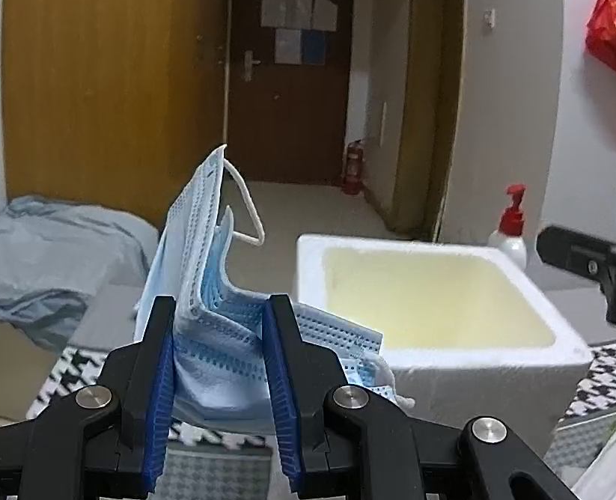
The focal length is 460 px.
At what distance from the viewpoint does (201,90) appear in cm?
210.3

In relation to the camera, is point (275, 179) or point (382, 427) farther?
point (275, 179)

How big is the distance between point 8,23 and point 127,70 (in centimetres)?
46.3

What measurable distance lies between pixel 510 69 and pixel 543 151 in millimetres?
396

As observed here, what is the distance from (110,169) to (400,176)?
2.039m

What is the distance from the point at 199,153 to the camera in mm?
2214

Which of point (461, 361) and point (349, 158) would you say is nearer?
point (461, 361)

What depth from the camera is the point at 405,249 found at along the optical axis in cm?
36.6

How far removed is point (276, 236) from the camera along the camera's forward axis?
285.5cm

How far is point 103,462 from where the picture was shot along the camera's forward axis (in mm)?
67

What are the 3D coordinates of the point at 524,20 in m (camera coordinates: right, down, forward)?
(0.857, -0.808, 1.444)

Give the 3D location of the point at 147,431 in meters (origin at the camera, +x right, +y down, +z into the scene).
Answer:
(-0.027, 0.033, 0.075)

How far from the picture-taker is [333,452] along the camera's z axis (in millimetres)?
77

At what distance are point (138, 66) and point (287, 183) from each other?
2772 mm

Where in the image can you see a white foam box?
[434,343]

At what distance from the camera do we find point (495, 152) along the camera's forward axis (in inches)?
69.65

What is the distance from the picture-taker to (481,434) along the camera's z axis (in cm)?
7.5

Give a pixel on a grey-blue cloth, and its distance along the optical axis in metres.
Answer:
(37, 261), 1.065 metres

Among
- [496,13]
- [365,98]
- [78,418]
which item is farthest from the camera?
[365,98]
